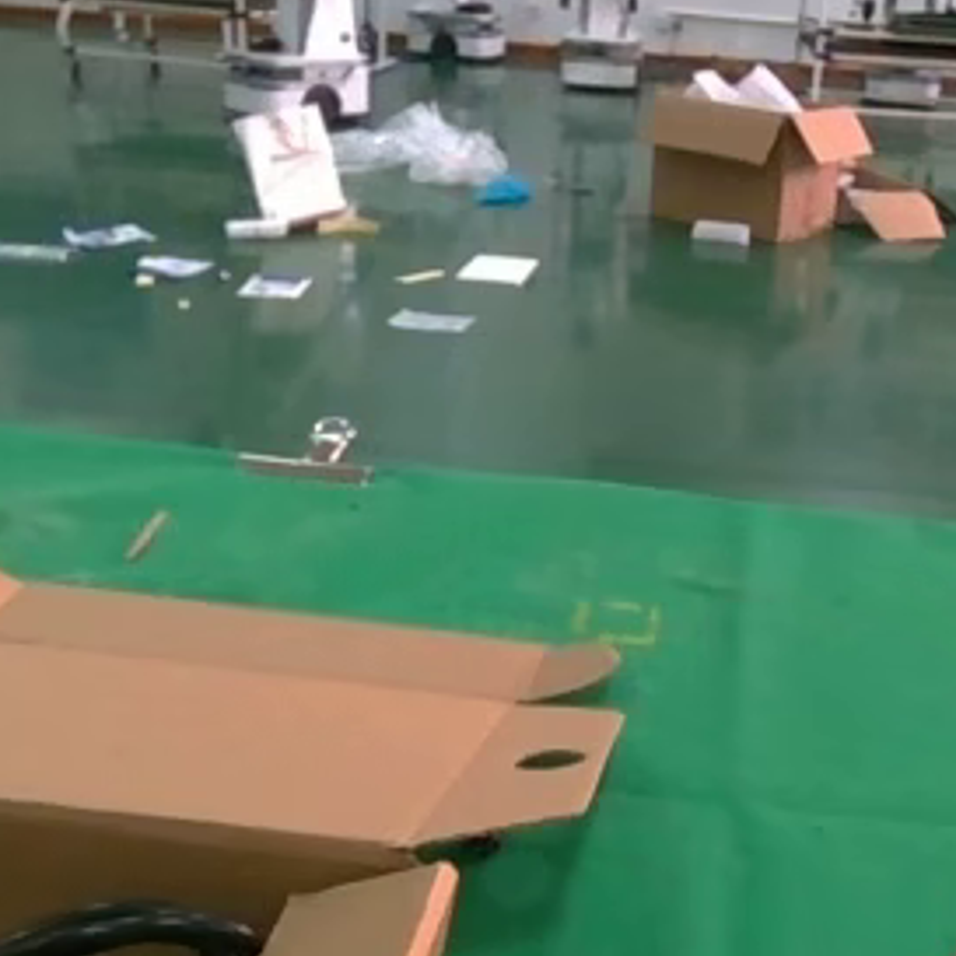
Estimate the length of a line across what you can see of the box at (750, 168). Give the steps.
True size ~ 55.0 cm
Edge pixels: (656, 159), (837, 178)
Apparent size = sqrt((837 - 656)**2 + (178 - 159)**2) = 182 px
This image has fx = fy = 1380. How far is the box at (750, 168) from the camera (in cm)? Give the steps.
Distance from the camera = focal length * true size / apparent size = 1380 * 55.0 / 182 = 417.0 cm
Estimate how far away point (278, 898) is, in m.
0.403
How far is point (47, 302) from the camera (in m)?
3.249
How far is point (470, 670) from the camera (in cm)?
57.4
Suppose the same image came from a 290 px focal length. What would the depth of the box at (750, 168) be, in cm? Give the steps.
Distance from the camera = focal length * true size / apparent size = 290 * 55.0 / 182 = 87.6 cm
